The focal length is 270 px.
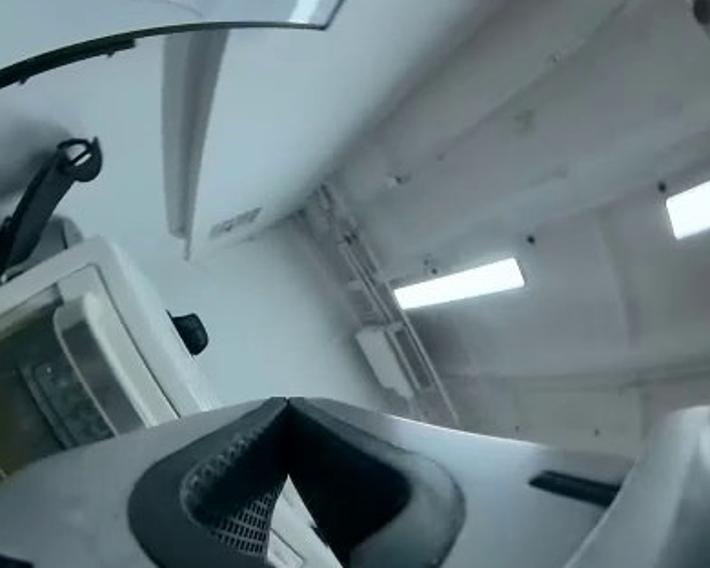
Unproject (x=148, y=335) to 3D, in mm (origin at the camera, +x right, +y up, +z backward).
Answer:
(-143, -40, -157)

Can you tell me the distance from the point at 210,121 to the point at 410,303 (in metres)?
2.13

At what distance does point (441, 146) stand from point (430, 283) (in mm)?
1038

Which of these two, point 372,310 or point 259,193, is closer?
point 259,193

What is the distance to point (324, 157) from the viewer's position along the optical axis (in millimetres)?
2138

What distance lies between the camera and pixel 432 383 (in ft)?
10.86

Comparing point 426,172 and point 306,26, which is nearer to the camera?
point 306,26

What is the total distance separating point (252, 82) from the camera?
853 millimetres

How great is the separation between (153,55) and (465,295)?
2.28m

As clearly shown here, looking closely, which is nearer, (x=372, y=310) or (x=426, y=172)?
(x=426, y=172)

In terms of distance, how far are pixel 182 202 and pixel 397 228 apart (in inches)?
80.20

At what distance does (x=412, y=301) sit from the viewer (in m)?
2.52

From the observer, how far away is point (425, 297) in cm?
239.5

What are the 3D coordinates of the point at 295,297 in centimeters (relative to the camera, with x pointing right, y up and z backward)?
(-70.3, -17.1, -326.3)

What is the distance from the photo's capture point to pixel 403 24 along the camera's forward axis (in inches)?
38.96

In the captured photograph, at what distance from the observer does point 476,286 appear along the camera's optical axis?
2.00m

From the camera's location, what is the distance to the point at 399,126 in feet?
6.69

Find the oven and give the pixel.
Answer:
(28, 372)
